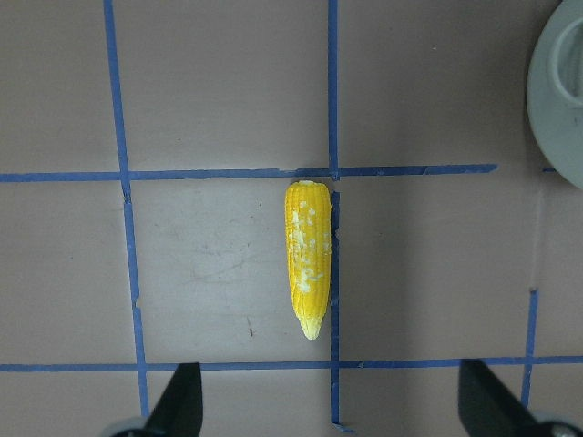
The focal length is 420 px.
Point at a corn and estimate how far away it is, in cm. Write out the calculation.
Location: (308, 207)
Edge pixels: (308, 181), (308, 338)
Size in pixels = 338 − 181 = 157 px
Real size ≈ 17.8 cm
Depth = focal length × real size / size in pixels = 420 × 17.8 / 157 = 47.6 cm
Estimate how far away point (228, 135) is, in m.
0.469
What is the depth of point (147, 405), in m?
0.532
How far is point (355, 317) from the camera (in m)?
0.509
